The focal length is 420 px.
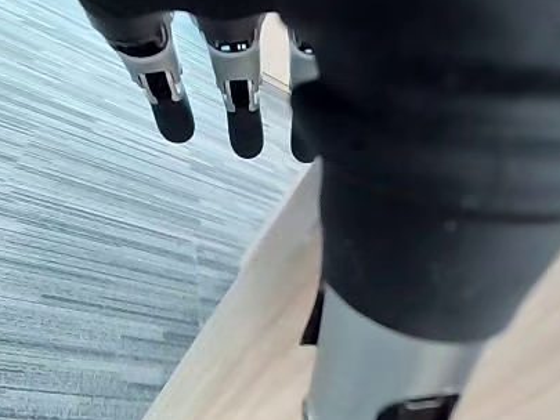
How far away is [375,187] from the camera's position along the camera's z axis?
55 mm

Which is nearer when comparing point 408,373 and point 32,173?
point 408,373

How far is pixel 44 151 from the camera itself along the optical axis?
1.20 metres

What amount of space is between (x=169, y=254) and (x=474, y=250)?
44.65 inches

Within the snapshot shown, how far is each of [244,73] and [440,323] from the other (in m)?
0.13

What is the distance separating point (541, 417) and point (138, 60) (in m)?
0.16

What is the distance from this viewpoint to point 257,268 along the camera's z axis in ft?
0.28

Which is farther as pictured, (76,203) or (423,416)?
(76,203)

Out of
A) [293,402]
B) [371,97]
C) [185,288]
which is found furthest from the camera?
[185,288]

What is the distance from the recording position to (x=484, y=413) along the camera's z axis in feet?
0.35

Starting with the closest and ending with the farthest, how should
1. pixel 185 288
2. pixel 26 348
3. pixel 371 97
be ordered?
pixel 371 97
pixel 26 348
pixel 185 288

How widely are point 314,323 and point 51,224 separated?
1.07 meters

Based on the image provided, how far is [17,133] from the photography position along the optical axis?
1.19 meters

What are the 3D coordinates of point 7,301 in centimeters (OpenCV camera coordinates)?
(-51.2, 17.4, 80.7)

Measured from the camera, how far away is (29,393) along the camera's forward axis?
704 millimetres

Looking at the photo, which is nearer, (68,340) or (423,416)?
(423,416)

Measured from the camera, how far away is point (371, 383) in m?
0.07

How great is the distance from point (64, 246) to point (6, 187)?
21.2cm

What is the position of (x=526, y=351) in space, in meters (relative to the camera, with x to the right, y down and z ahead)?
(0.057, 0.033, 0.095)

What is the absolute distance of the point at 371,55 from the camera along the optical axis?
49 mm

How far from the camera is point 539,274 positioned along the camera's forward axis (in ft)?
0.19

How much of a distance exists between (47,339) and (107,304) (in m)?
0.14

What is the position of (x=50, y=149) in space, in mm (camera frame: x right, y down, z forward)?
(-639, -166, 1212)
